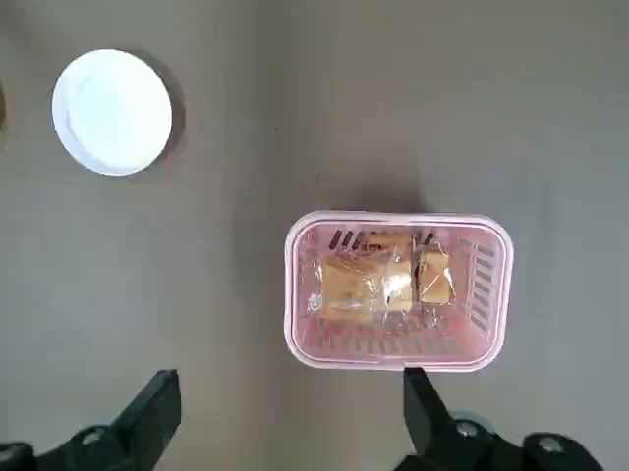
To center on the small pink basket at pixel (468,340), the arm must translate right.
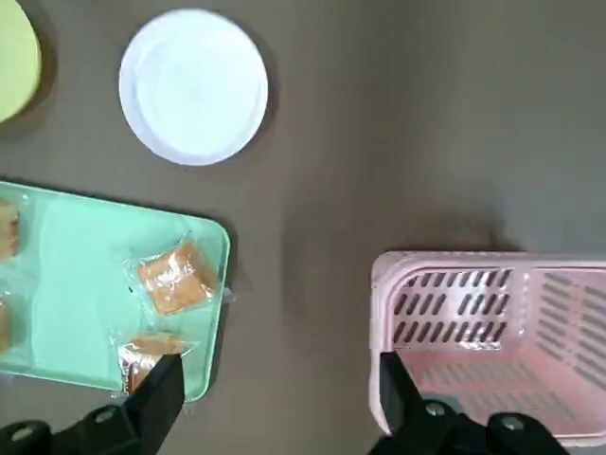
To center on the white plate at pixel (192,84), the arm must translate left.
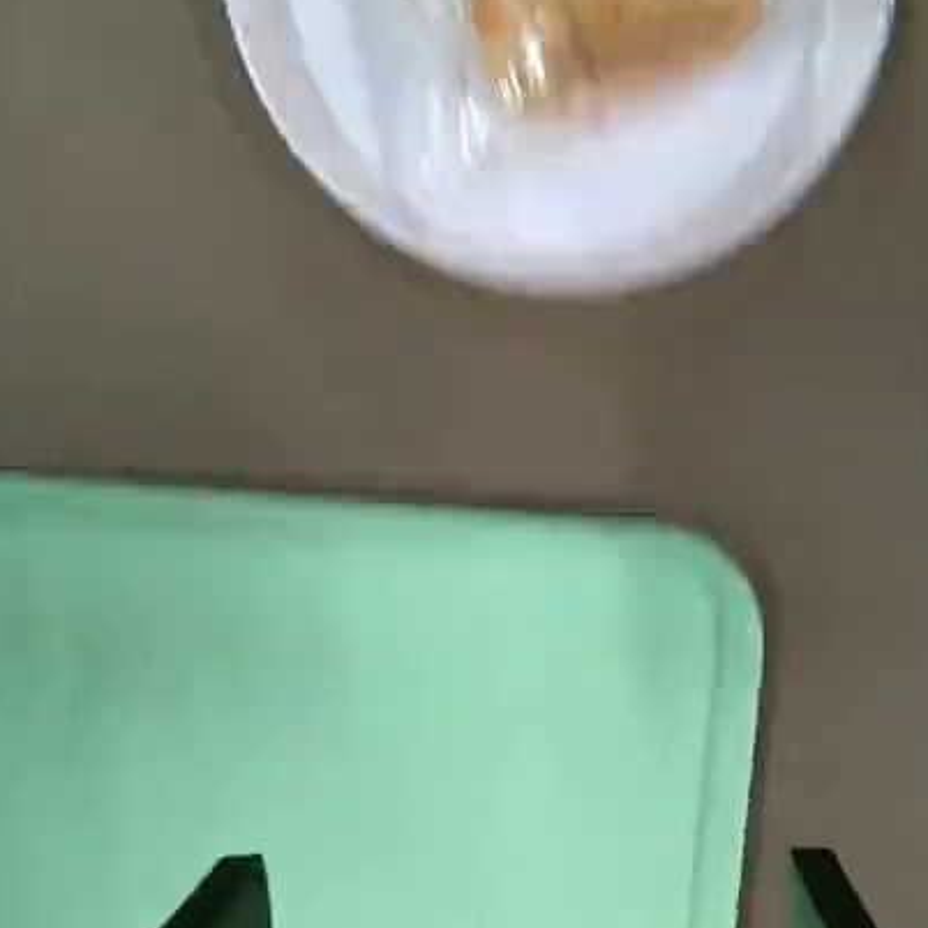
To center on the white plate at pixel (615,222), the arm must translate right.
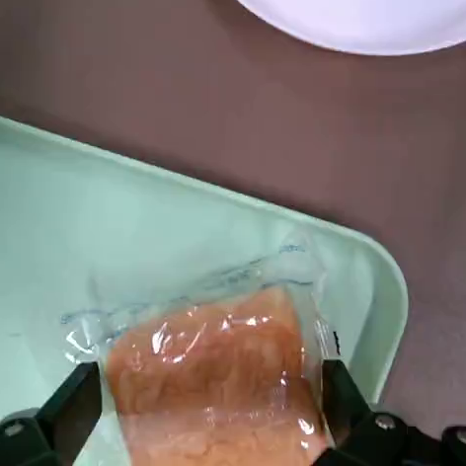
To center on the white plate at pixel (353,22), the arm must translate right.
